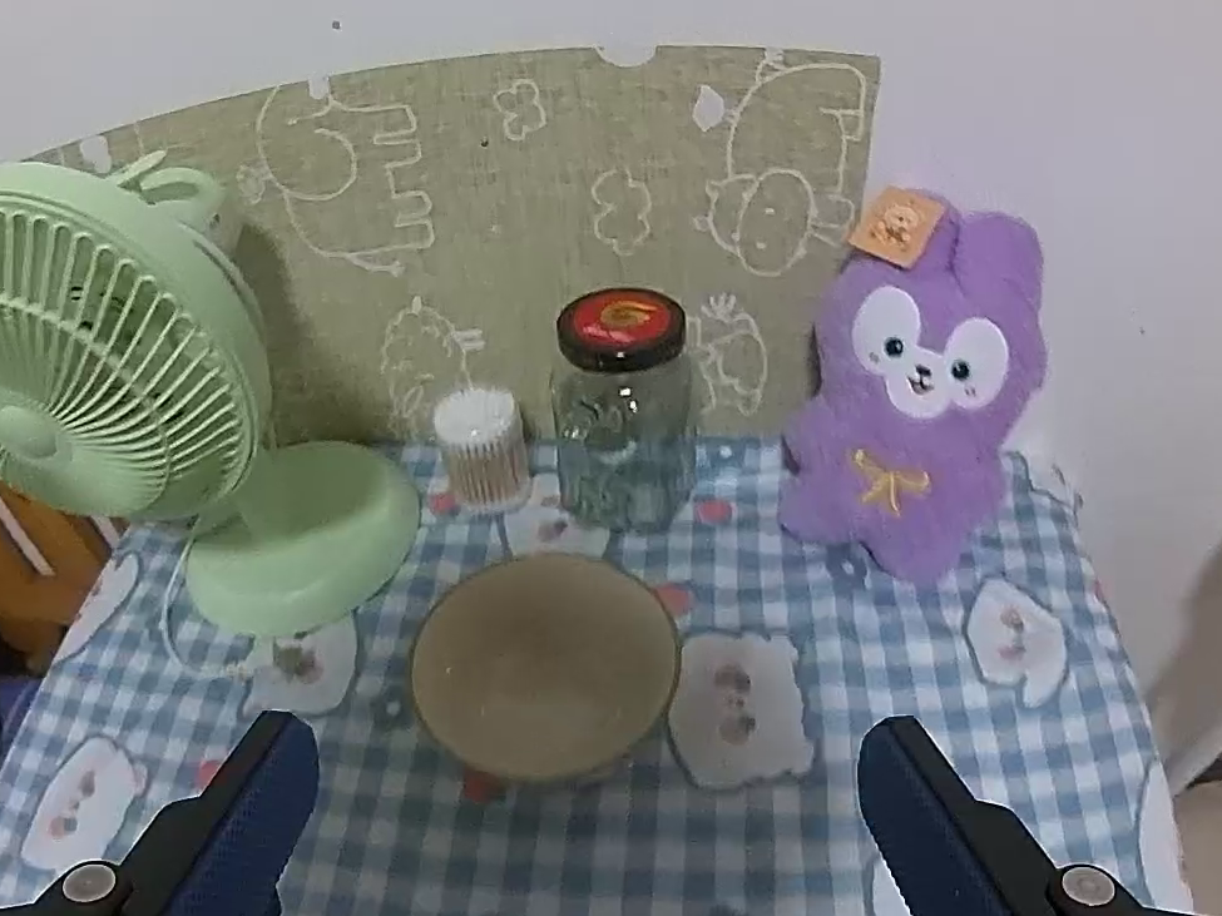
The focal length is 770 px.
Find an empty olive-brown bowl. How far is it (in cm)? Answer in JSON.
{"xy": [547, 672], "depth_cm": 38.9}
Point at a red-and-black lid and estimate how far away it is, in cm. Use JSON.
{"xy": [623, 328], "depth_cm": 41.0}
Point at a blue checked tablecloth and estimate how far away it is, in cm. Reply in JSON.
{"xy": [657, 910], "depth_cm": 32.5}
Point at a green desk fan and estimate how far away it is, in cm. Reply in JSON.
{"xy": [93, 396], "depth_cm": 27.0}
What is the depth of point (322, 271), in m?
0.477
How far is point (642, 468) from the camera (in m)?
0.451
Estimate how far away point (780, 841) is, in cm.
34.2
